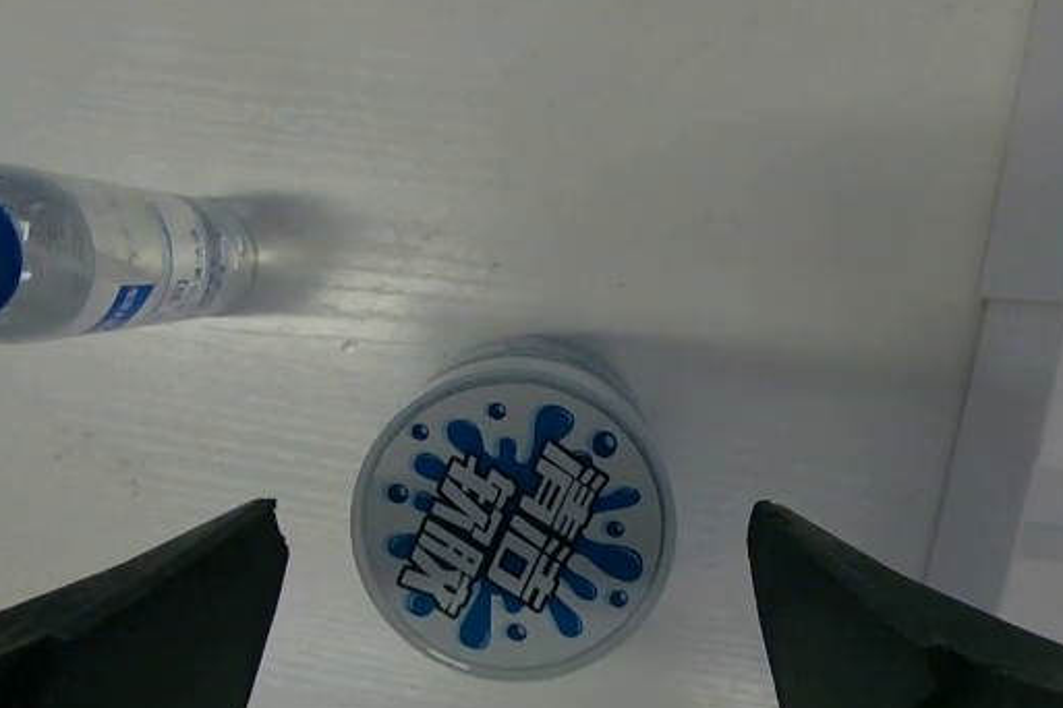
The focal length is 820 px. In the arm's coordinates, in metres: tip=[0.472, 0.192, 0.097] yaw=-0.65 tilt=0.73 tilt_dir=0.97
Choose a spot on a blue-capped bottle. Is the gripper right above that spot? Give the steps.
Blue-capped bottle: pixel (3, 255)
Where the gripper would land: (516, 509)
Gap right in the image ≈ -0.079 m
Gap up in the image ≈ 0.046 m
Image right, in the arm's axes = (cos(yaw), sin(yaw)) = (cos(-0.65), sin(-0.65)) = (0.796, -0.605)
Image up, in the arm's axes = (-sin(yaw), cos(yaw)) = (0.605, 0.796)
Move = gap right * image right + gap up * image up = -0.079 * (0.796, -0.605) + 0.046 * (0.605, 0.796) = (-0.035, 0.084) m
Goal = tip + move = (0.472, 0.192) + (-0.035, 0.084) = (0.437, 0.276) m
Distance to move = sqrt((-0.035)^2 + 0.084^2) = 0.091 m
Lined up (within 0.02 m)? 0.091 >= 0.02, so no
